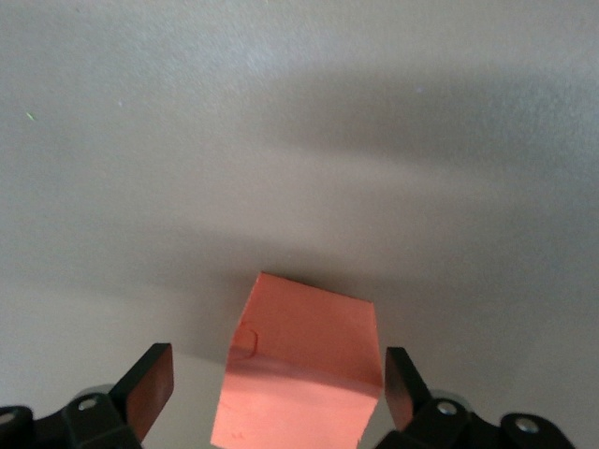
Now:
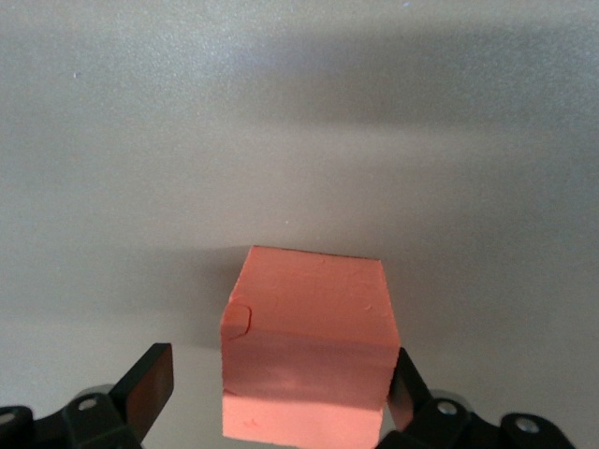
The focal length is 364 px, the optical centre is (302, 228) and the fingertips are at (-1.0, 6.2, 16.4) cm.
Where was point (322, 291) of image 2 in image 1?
[319, 325]
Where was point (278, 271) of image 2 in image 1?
[282, 301]
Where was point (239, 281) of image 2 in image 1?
[247, 306]
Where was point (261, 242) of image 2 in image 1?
[268, 269]
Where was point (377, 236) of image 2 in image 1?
[373, 275]
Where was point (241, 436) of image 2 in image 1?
[226, 445]
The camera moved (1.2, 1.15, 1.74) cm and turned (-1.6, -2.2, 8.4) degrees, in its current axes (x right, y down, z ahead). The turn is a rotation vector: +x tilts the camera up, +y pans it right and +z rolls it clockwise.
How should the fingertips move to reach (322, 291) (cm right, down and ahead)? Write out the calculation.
Match in image 1: (319, 325)
Lens distortion: small
Without the rotation = (319, 325) rotated by (1.6, 2.2, -8.4) degrees = (346, 310)
Shift in x = 346 - 322 = 24 px
Pixels from centre = 346 - 302 = 44 px
Depth = (focal length * move right - pixels from centre * move ahead) / shift = (364 * 1.2 - 44 * 1.74) / 24 = (436.8 - 76.56) / 24 = 360.24 / 24 = 15.0 cm
Right of the camera = (x - centre x) * depth / focal length = (322 - 302) * 15.0 / 364 = 0.8 cm
Down from the camera = (y - centre y) * depth / focal length = (291 - 228) * 15.0 / 364 = 2.6 cm
Offset = (right, down, depth) - fingertips = (0.8, 2.6, 15.0) - (-1.0, 6.2, 16.4) = (1.8, -3.6, -1.4) cm
Between the fingers? no
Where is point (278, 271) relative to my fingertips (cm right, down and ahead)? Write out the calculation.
Match in image 1: (282, 301)
Lens distortion: small
Without the rotation = (282, 301) rotated by (1.6, 2.2, -8.4) degrees = (306, 292)
Shift in x = 306 - 278 = 28 px
Pixels from centre = 306 - 302 = 4 px
Depth = (focal length * move right - pixels from centre * move ahead) / shift = (364 * 1.2 - 4 * 1.74) / 28 = (436.8 - 6.96) / 28 = 429.84 / 28 = 15.4 cm
Right of the camera = (x - centre x) * depth / focal length = (278 - 302) * 15.4 / 364 = -1.0 cm
Down from the camera = (y - centre y) * depth / focal length = (271 - 228) * 15.4 / 364 = 1.8 cm
Offset = (right, down, depth) - fingertips = (-1.0, 1.8, 15.4) - (-1.0, 6.2, 16.4) = (0.0, -4.4, -1.0) cm
Between the fingers? no
